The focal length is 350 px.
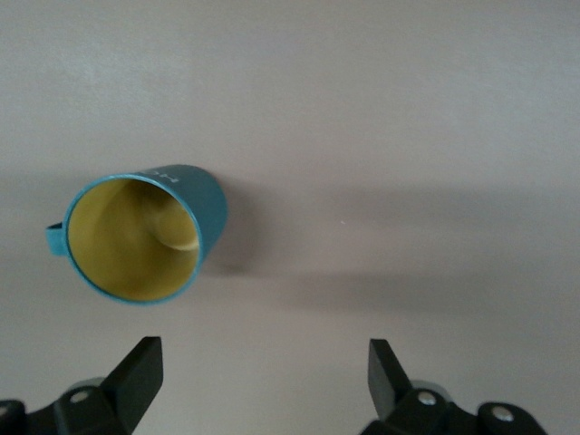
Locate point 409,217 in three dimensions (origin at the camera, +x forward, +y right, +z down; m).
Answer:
(0.299, 0.100, -0.001)

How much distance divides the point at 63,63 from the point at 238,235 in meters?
0.192

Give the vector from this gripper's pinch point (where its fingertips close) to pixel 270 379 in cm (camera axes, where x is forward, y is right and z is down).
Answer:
(17.6, -1.0, 9.6)

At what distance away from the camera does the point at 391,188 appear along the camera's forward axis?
293 millimetres

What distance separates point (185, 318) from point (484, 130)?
0.305 m

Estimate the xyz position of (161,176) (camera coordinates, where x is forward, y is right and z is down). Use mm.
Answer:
(217, -81, -27)

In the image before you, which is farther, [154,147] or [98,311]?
[98,311]

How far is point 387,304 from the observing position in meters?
0.319

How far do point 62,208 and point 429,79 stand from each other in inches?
12.67

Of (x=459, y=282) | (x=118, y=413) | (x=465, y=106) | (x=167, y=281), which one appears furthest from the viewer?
(x=459, y=282)

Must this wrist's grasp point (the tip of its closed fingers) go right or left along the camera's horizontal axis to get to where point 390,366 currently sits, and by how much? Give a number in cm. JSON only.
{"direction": "right", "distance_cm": 4.5}

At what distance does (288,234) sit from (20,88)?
0.244 m

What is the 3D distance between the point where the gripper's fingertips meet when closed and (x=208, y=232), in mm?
97

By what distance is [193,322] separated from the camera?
32.6cm

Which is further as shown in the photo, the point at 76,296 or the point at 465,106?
the point at 76,296

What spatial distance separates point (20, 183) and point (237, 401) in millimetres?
281

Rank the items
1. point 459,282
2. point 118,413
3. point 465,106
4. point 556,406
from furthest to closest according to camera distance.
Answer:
point 556,406 → point 459,282 → point 465,106 → point 118,413

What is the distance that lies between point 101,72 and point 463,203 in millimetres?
312

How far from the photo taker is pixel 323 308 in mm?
320

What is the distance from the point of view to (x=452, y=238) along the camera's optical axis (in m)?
0.303

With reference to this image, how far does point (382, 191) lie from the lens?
293 mm

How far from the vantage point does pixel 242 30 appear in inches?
10.39

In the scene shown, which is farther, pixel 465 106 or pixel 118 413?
pixel 465 106

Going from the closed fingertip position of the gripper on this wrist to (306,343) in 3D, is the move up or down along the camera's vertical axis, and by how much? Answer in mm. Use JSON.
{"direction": "down", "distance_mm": 58}

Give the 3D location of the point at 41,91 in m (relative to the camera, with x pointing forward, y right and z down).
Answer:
(0.276, -0.200, -0.101)

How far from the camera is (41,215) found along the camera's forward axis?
0.302 m

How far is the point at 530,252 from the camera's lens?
0.305 m
